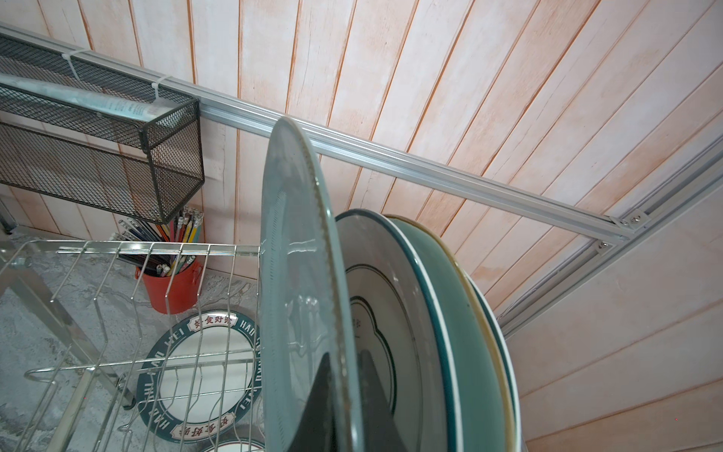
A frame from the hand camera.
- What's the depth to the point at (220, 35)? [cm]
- ~34.8 cm.
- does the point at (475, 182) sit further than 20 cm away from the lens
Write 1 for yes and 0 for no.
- 1
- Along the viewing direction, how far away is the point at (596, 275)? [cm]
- ~50.2 cm.
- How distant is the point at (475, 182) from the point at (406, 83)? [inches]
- ~7.4 in.
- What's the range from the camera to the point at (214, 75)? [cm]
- ~37.7 cm.
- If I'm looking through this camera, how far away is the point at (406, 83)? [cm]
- ~36.9 cm.
